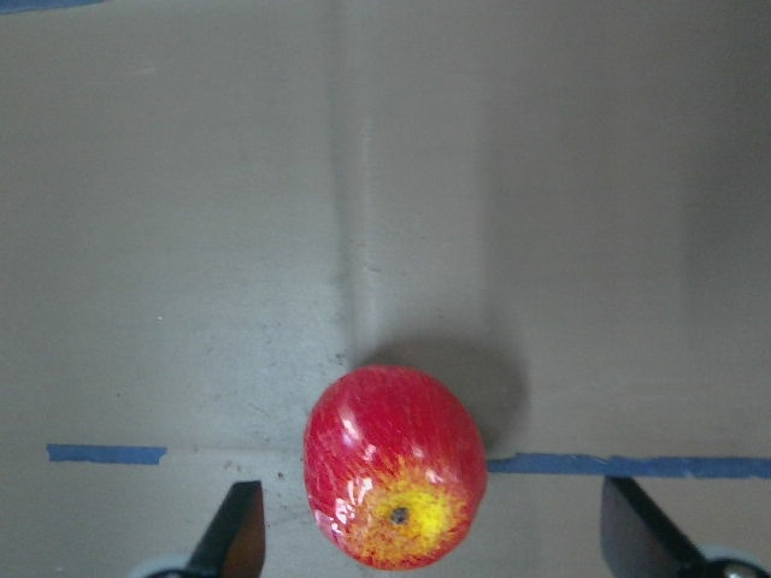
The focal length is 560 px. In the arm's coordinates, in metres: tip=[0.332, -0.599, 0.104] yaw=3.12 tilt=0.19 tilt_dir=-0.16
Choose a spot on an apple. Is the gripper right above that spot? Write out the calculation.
Apple: pixel (394, 452)
Spot straight below the gripper: (446, 433)
Gap right in the image: about -0.019 m
Gap up in the image: about -0.005 m
Image right, in the arm's axes = (cos(yaw), sin(yaw)) = (cos(3.12), sin(3.12)) = (-1.000, 0.022)
Image up, in the arm's axes = (-sin(yaw), cos(yaw)) = (-0.022, -1.000)
Move = gap right * image right + gap up * image up = -0.019 * (-1.000, 0.022) + (-0.005) * (-0.022, -1.000) = (0.019, 0.005) m
Target = tip + move = (0.332, -0.599) + (0.019, 0.005) = (0.351, -0.594) m
Length of the move = sqrt(0.019^2 + 0.005^2) = 0.01965 m
Lined up (within 0.02 m)? 0.01965 < 0.02, so yes
